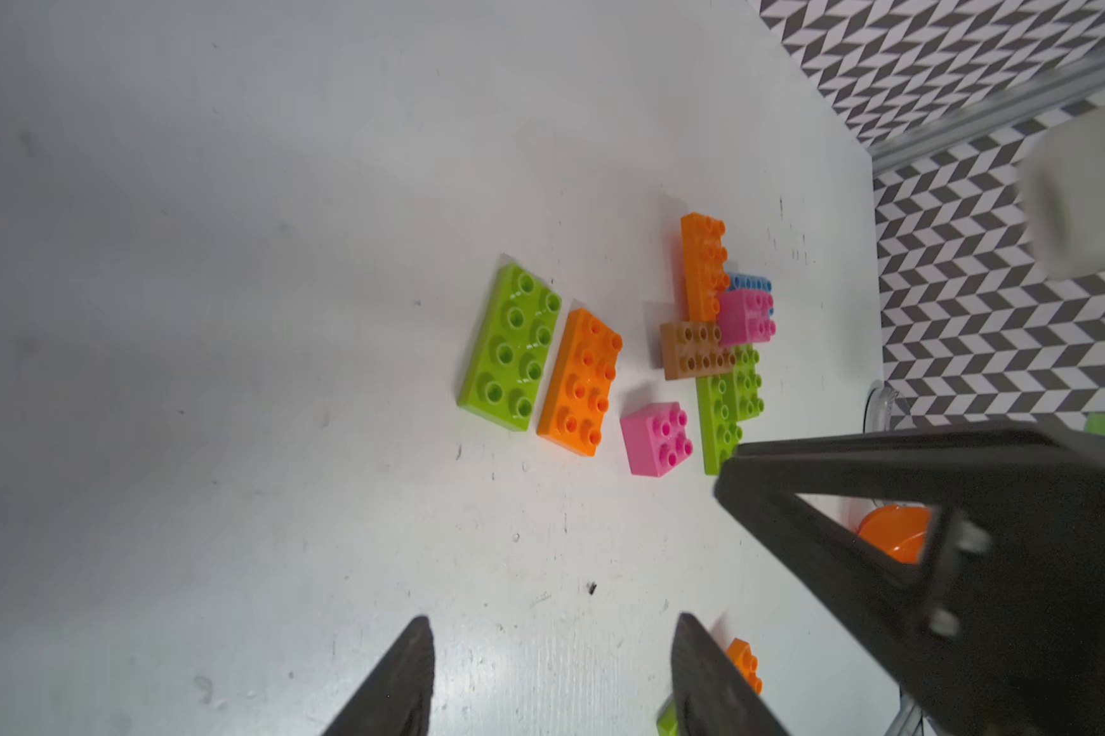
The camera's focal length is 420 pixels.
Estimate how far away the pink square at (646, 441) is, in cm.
24.5
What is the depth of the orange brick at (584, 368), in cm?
20.4
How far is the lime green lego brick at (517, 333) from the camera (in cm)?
17.8
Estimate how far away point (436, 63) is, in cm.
18.2
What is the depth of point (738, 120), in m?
0.352
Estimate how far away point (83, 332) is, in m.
0.112
